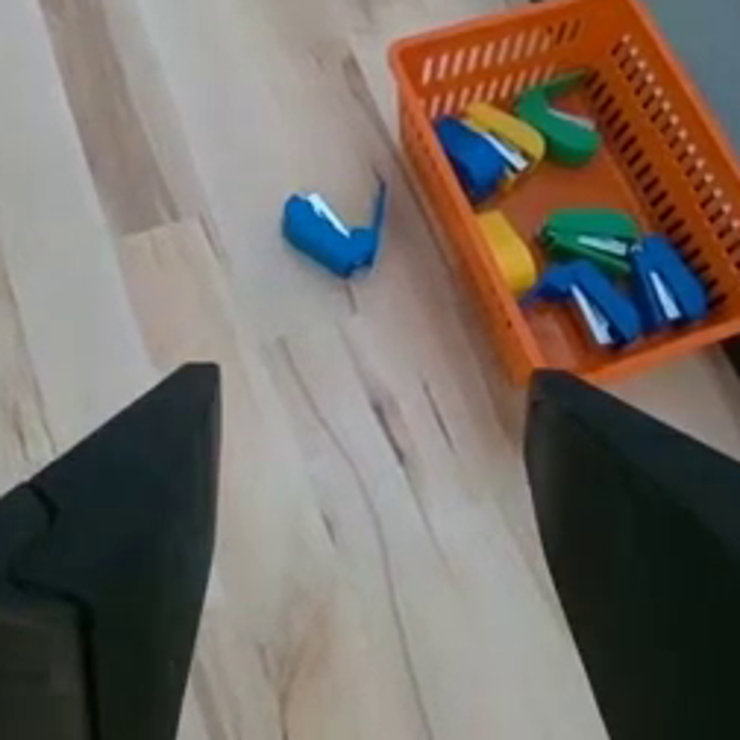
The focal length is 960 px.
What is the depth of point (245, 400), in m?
0.375
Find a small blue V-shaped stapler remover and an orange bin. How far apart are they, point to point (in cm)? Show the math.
Small blue V-shaped stapler remover: pixel (339, 242), depth ≈ 38.8 cm
Orange bin: pixel (668, 174), depth ≈ 39.9 cm
Offset in the image plane ≈ 14.2 cm
Depth offset = 39.9 − 38.8 = 1.1 cm
Total distance = √(offset in the image plane² + depth offset²) = √(14.2² + 1.1²) = 14.2 cm
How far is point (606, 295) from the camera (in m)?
0.383
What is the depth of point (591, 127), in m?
0.419
